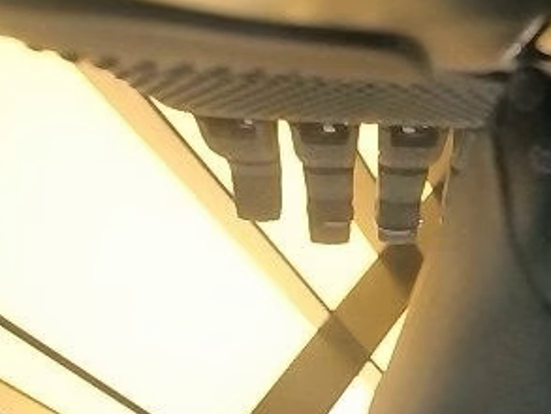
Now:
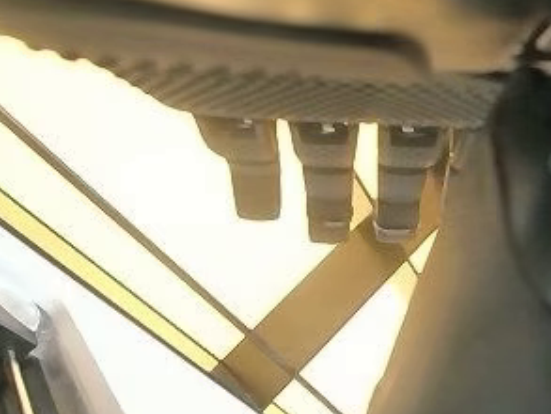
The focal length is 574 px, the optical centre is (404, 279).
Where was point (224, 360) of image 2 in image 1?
out of view
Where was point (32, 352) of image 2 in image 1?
out of view
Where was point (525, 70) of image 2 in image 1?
on the gripper
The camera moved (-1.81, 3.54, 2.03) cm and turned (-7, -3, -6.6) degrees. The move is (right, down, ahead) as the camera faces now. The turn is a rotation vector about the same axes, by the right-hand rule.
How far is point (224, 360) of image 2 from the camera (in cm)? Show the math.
Same point in image 1: out of view, so can't triangulate
Depth by eye: about 75.9 cm
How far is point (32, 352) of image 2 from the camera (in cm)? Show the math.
Same point in image 1: out of view, so can't triangulate
Depth by eye: about 37.6 cm
